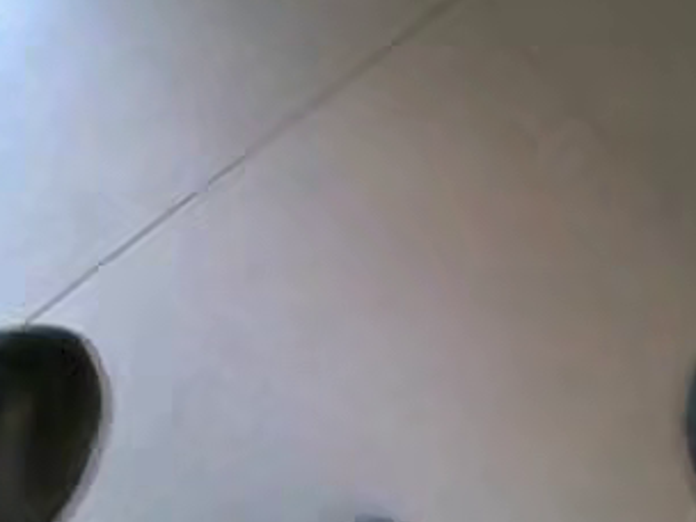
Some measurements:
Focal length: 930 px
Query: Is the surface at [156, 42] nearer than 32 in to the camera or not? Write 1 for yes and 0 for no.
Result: 1
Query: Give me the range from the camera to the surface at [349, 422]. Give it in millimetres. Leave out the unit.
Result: 625
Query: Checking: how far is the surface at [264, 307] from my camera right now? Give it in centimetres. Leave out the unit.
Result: 63.5
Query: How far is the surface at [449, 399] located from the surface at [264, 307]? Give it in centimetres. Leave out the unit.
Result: 14.0
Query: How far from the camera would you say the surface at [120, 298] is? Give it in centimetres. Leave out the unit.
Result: 64.0
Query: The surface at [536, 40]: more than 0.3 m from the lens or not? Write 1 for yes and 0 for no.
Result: 1
